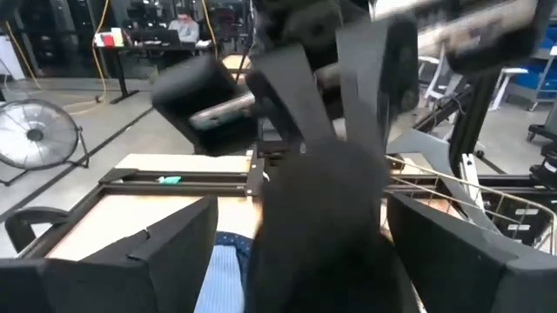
horizontal and vertical fingertip correction for the grey-blue knit cloth at (221, 294):
Left 88 mm / down 236 mm.
jaw tips to the grey-blue knit cloth at (221, 294) forward along the approach axis:
188 mm.
